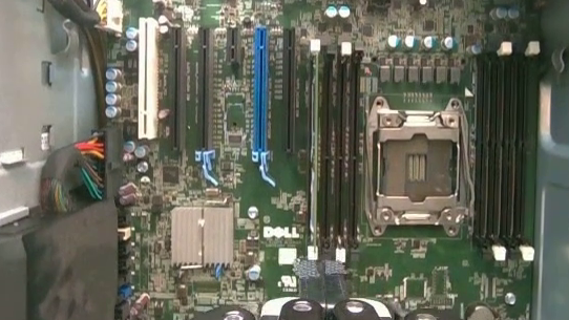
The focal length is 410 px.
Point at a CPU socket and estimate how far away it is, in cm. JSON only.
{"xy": [415, 154], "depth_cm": 30.8}
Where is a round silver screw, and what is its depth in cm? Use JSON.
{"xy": [354, 306], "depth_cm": 9.9}
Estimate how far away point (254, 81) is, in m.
0.302
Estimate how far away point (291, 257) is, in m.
0.311
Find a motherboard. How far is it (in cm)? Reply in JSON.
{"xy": [310, 115], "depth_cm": 30.9}
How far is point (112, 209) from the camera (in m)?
0.281
